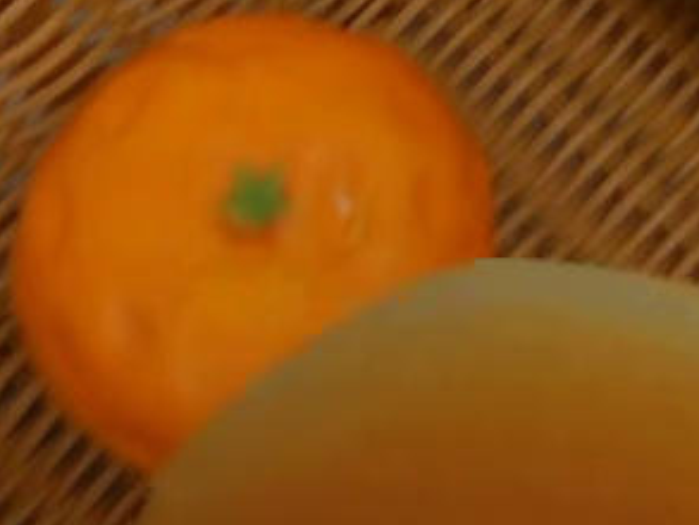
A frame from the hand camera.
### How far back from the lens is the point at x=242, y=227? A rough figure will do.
It's roughly 9 inches from the lens.

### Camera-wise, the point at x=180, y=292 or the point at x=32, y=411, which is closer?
The point at x=180, y=292, by the look of it.

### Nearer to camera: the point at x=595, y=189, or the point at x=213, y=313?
the point at x=213, y=313

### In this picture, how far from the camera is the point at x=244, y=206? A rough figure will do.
Roughly 9 inches from the viewpoint.

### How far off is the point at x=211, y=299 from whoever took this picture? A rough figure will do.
Its depth is about 9 inches.

